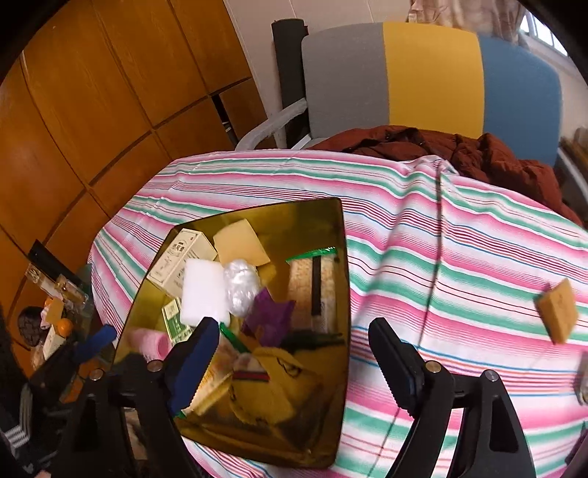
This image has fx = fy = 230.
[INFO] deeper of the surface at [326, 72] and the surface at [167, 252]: The surface at [326, 72]
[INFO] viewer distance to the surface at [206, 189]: 0.49 m
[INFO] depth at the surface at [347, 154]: 0.42 m
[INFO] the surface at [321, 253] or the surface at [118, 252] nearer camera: The surface at [321, 253]
